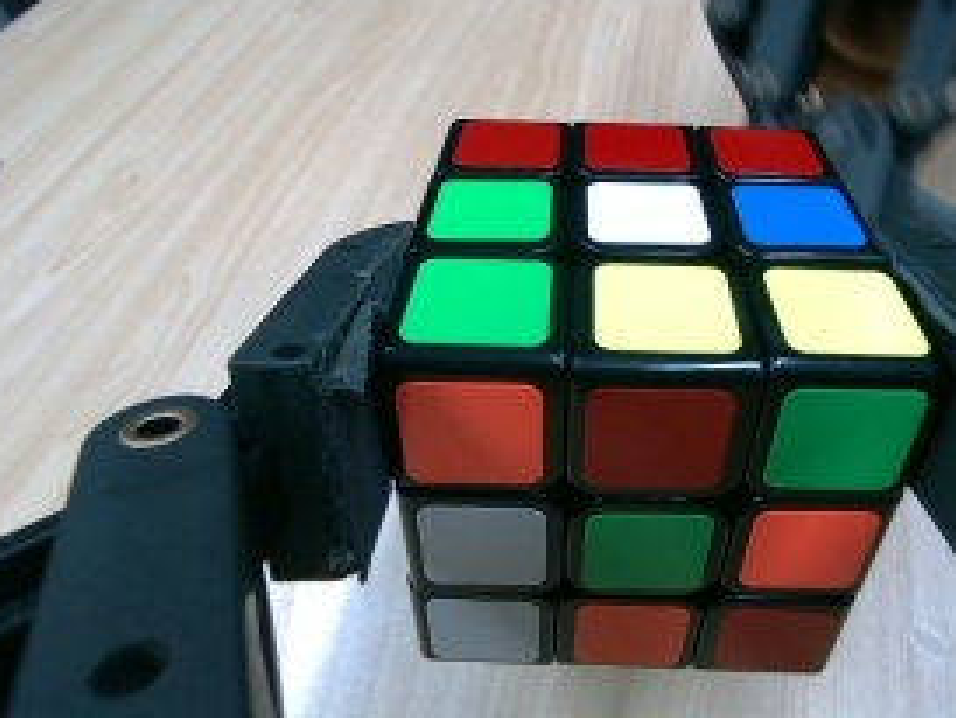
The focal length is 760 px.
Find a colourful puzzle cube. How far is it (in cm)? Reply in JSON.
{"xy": [653, 404], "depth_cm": 7.9}
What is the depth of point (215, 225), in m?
0.328
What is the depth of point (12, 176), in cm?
36.7
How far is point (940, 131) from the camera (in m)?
0.158
